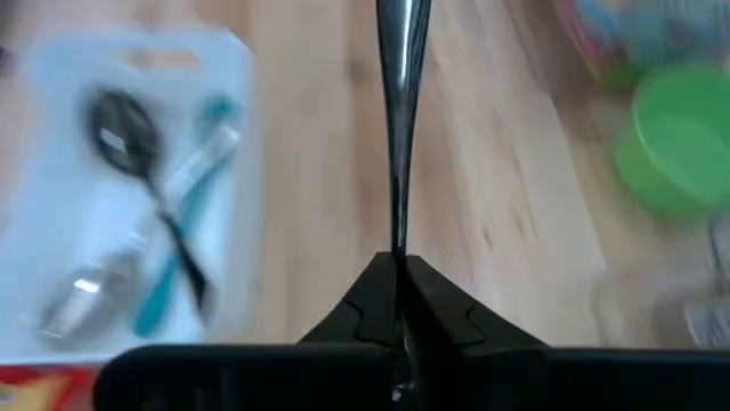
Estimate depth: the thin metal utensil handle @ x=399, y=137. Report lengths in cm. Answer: roughly 9.4 centimetres
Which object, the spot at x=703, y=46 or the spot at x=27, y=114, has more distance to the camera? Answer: the spot at x=27, y=114
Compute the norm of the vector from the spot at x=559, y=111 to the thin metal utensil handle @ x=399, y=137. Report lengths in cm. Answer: roughly 28.0 centimetres
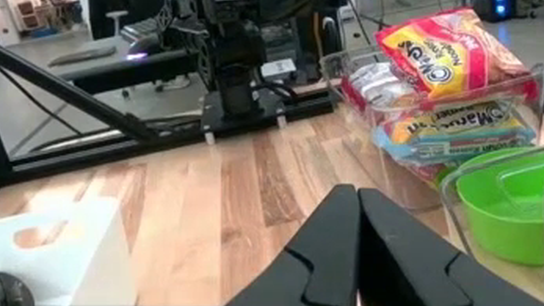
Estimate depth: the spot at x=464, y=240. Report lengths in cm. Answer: roughly 40.2 centimetres
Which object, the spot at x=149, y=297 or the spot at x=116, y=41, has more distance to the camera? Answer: the spot at x=116, y=41
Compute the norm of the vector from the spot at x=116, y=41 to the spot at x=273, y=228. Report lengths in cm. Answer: roughly 118.2 centimetres
